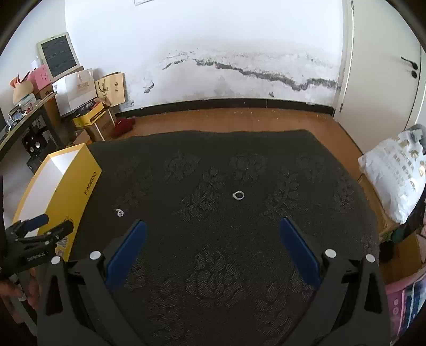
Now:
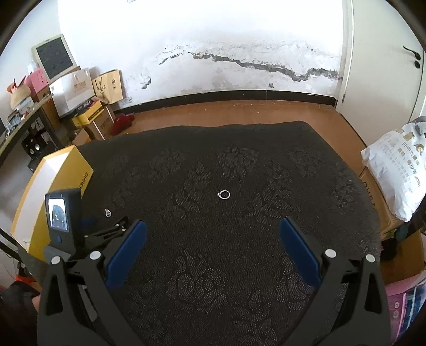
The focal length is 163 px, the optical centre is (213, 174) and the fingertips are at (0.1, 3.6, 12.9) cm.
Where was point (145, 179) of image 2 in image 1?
[159, 180]
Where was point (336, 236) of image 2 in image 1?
[339, 235]
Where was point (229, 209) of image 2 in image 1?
[244, 208]
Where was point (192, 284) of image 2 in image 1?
[212, 280]
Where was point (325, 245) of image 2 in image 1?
[325, 245]
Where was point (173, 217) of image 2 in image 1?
[191, 216]
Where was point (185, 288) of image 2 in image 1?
[205, 284]
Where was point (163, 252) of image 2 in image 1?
[182, 250]
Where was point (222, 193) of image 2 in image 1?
[237, 194]
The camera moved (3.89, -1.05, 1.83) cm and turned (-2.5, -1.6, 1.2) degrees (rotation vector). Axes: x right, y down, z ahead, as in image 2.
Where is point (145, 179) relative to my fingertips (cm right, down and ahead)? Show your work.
Match in image 1: (159, 180)
Lens distortion: too large to triangulate
Estimated depth ≈ 34.3 cm
Right of the camera ≈ -15.3 cm
Down from the camera ≈ 1.2 cm
From the fingertips = (right, down, depth) - fingertips = (-15.3, 1.2, 34.3) - (0.1, 3.6, 12.9) = (-15.4, -2.4, 21.4) cm
Would closing now pinch that exact spot? no
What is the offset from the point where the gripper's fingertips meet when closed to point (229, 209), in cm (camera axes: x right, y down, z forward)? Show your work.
Match in image 1: (244, 208)
Lens distortion: small
Without the rotation = (244, 208) rotated by (2.5, 1.6, -1.2) degrees = (249, 200)
Parallax in x = 249 - 229 = 20 px
Pixels from centre = 249 - 213 = 36 px
Depth = (focal length · move right - pixels from centre · move ahead) / parallax = (163 · 3.89 - 36 · 1.83) / 20 = (634.07 - 65.88) / 20 = 568.19 / 20 = 28.4 cm
Right of the camera = (x - centre x) · depth / focal length = (229 - 213) · 28.4 / 163 = 2.8 cm
Down from the camera = (y - centre y) · depth / focal length = (209 - 174) · 28.4 / 163 = 6.1 cm
From the fingertips = (right, down, depth) - fingertips = (2.8, 6.1, 28.4) - (0.1, 3.6, 12.9) = (2.7, 2.5, 15.5) cm
Would closing now pinch that exact spot? no
